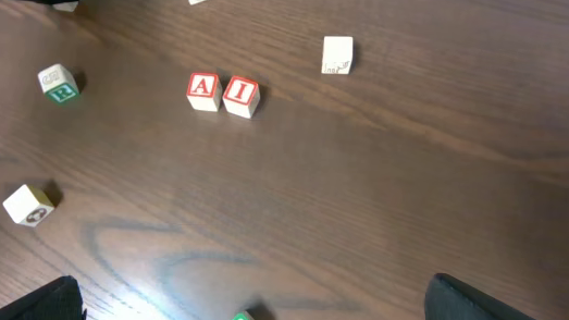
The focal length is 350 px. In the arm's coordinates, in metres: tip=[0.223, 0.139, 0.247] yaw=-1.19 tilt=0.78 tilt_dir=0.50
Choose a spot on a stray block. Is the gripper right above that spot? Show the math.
Stray block: pixel (243, 95)
Spot straight below the gripper: (282, 301)
Offset right in the picture ≈ -0.034 m
Offset up in the picture ≈ 0.204 m
Picture right, in the arm's axes = (cos(yaw), sin(yaw)) = (cos(-1.19), sin(-1.19)) = (0.372, -0.928)
Picture up, in the arm's axes = (-sin(yaw), cos(yaw)) = (0.928, 0.372)
Move = offset right · picture right + offset up · picture up = -0.034 · (0.372, -0.928) + 0.204 · (0.928, 0.372) = (0.177, 0.107) m
New position = tip + move = (0.223, 0.139) + (0.177, 0.107) = (0.400, 0.246) m
Distance to move = √(0.177² + 0.107²) = 0.207 m
Lined up (within 0.02 m)? 0.207 ≥ 0.02, so no
